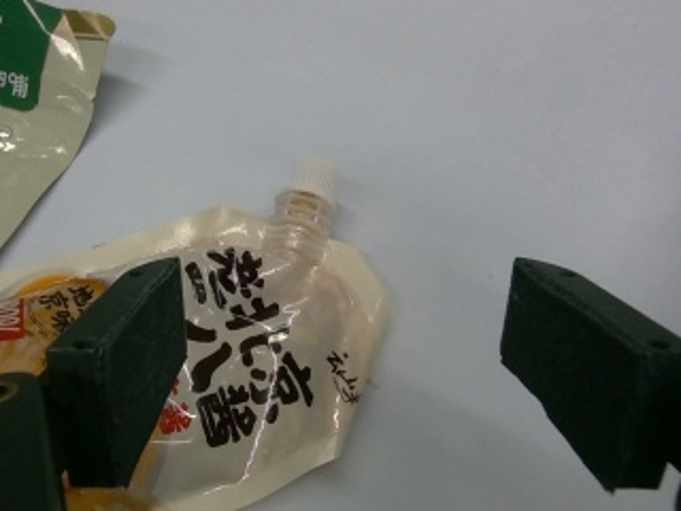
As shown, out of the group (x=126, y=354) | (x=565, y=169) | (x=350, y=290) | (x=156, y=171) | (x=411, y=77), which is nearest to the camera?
(x=126, y=354)

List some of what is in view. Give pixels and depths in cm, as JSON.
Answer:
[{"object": "cream-and-orange spout pouch", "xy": [281, 352], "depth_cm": 14.1}]

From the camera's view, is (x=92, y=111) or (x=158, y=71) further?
(x=158, y=71)

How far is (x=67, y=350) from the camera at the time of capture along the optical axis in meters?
0.060

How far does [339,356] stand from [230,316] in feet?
0.120

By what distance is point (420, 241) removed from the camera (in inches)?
6.91

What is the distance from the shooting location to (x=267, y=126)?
0.664 ft

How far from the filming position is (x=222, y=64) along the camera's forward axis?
223mm

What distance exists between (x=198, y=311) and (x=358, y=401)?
56 millimetres

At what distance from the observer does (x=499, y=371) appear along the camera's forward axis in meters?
0.150

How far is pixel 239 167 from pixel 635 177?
0.549 ft

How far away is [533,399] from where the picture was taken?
146 mm

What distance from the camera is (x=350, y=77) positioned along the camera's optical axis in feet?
0.741

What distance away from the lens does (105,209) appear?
0.169m

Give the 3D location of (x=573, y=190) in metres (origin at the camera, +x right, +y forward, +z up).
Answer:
(0.095, 0.197, 0.027)

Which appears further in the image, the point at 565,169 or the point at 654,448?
the point at 565,169

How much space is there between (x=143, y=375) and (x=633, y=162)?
0.715ft

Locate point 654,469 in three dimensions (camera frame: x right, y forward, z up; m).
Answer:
(0.046, 0.071, -0.031)
